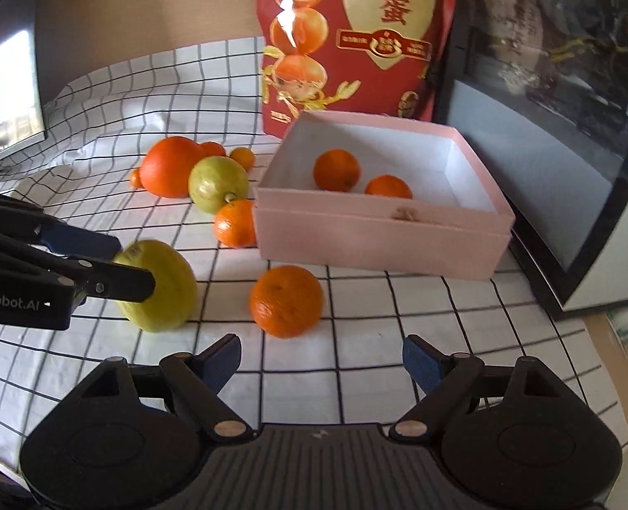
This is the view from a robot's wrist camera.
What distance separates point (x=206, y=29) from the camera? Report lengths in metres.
About 0.384 metres.
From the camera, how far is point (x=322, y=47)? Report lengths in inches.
About 13.1 inches.
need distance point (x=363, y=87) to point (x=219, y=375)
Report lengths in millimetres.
About 377 millimetres.
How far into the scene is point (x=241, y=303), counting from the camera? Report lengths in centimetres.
About 22.3 centimetres.
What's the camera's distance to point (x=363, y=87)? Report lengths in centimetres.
About 35.5 centimetres.
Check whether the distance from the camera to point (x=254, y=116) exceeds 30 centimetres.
Yes.
